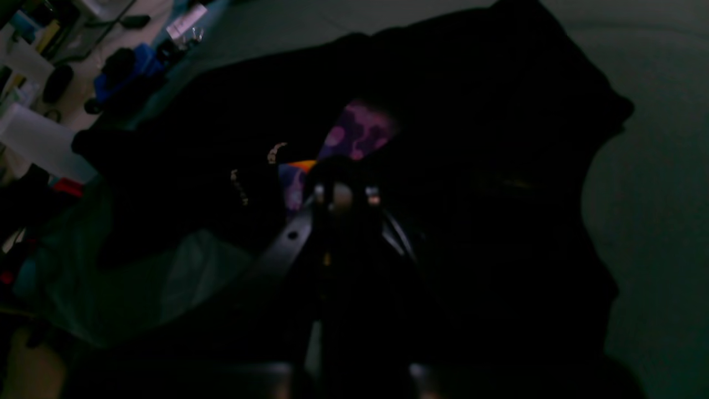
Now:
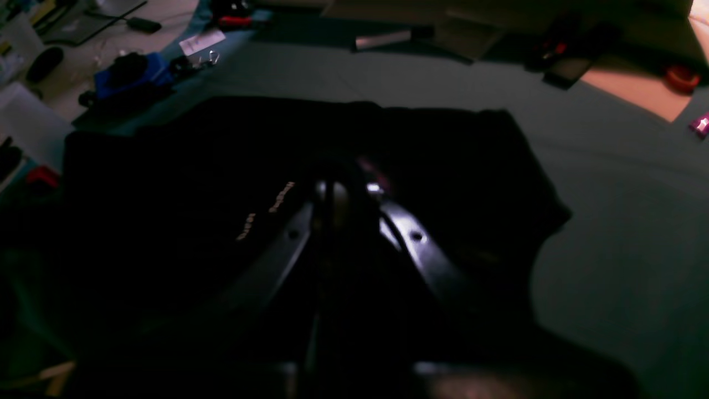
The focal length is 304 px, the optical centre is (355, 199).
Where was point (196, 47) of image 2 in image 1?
[182, 29]
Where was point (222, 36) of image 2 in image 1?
[204, 10]
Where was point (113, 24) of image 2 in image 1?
[111, 28]
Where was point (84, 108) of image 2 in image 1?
[95, 116]
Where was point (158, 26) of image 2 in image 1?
[147, 18]
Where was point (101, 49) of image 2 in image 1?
[100, 55]
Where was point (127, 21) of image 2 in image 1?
[121, 22]
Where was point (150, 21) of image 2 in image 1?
[139, 16]
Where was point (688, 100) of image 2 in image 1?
out of view
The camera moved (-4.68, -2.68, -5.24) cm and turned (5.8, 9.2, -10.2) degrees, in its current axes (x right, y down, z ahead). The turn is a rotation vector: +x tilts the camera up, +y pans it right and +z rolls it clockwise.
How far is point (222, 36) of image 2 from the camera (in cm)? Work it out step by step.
In image 1: (204, 10)
Lens distortion: small
Without the rotation = (204, 10) rotated by (-5.8, -9.2, 10.2) degrees = (185, 8)
Parallax in x = 185 - 222 = -37 px
Pixels from centre = 185 - 355 = -170 px
Depth = (focal length · move right - pixels from centre · move ahead) / parallax = (304 · (-4.68) - (-170) · (-5.24)) / (-37) = (-1422.72 - 890.8) / (-37) = -2313.52 / (-37) = 62.5 cm
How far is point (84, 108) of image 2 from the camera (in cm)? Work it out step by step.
In image 1: (95, 116)
Lens distortion: small
Without the rotation = (95, 116) rotated by (-5.8, -9.2, 10.2) degrees = (28, 83)
Parallax in x = 28 - 84 = -56 px
Pixels from centre = 28 - 355 = -327 px
Depth = (focal length · move right - pixels from centre · move ahead) / parallax = (304 · (-4.68) - (-327) · (-5.24)) / (-56) = (-1422.72 - 1713.48) / (-56) = -3136.2 / (-56) = 56.0 cm
